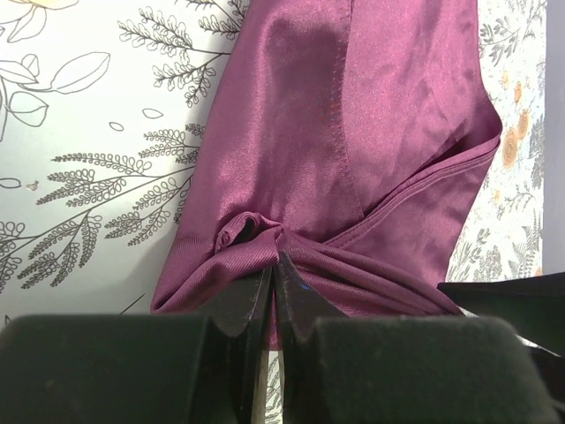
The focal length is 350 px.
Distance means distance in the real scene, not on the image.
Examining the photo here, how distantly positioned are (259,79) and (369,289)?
11.6 centimetres

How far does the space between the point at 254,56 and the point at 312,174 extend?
0.062 metres

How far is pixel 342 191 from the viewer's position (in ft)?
0.608

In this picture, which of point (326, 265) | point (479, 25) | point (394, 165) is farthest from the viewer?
point (479, 25)

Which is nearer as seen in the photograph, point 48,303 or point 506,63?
point 48,303

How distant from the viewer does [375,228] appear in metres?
0.210

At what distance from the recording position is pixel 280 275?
11.0 centimetres

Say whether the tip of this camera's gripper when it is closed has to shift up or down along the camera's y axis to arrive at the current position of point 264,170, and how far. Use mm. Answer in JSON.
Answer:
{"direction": "up", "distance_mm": 37}

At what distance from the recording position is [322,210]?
0.178 m

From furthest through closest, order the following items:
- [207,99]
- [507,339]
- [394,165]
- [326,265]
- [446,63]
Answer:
[446,63] → [394,165] → [326,265] → [207,99] → [507,339]

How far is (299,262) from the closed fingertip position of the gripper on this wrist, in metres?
0.018

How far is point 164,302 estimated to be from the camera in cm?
12.4

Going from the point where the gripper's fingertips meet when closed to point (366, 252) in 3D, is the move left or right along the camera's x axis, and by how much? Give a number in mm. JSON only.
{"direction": "right", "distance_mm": 56}

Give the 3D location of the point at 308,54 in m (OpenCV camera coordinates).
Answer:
(0.015, -0.072, 0.154)

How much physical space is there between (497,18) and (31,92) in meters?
0.342

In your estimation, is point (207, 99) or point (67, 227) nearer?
point (67, 227)

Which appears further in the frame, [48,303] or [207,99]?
[207,99]

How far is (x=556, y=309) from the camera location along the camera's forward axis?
15.8cm

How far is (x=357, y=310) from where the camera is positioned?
0.178 m

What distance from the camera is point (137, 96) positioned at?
11.6cm

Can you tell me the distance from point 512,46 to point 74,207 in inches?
14.95

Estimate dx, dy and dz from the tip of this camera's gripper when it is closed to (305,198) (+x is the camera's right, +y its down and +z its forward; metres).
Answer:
(0.016, -0.026, 0.020)

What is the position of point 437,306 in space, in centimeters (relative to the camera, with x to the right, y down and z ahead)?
(9.0, 5.0, 19.0)

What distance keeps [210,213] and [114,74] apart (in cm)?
5.5

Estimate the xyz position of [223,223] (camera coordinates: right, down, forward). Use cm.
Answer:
(-2.0, 0.3, 13.2)

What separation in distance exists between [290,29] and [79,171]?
9.9cm

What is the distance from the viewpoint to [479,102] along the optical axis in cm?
27.6
